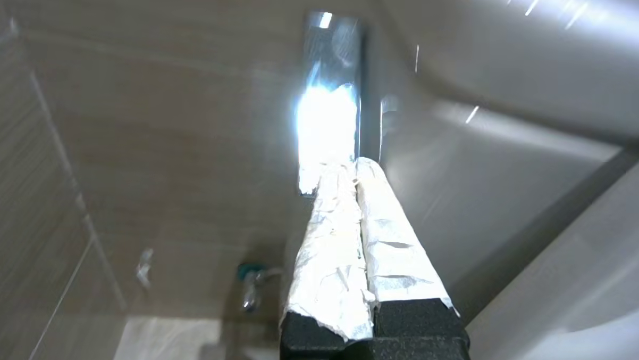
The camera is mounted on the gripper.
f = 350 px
<question>From the camera, how far is the surface at (146, 201)?
A: 106cm
B: 50cm
C: 24cm</question>
<answer>B</answer>
<question>Relative to the camera, is the surface at (207, 266) farther off than the surface at (12, 209)?
A: No
B: Yes</question>
<answer>B</answer>
<question>If you measured straight from the surface at (205, 273) to the surface at (146, 201) with a ruler, what would you get?
A: 6cm
B: 10cm
C: 18cm</question>
<answer>C</answer>
<question>What's the range from the camera to the surface at (30, 111)?
A: 18cm
B: 39cm
C: 8cm
D: 84cm</question>
<answer>B</answer>
<question>Tell me how far it is between the surface at (12, 209) and the surface at (207, 266).
A: 58cm
B: 223cm
C: 29cm
D: 113cm</question>
<answer>C</answer>
<question>What's the distance from my viewpoint to the surface at (205, 273)?
A: 61cm
B: 34cm
C: 18cm</question>
<answer>A</answer>
<question>distance from camera to the surface at (93, 351)?
A: 57cm
B: 108cm</question>
<answer>A</answer>
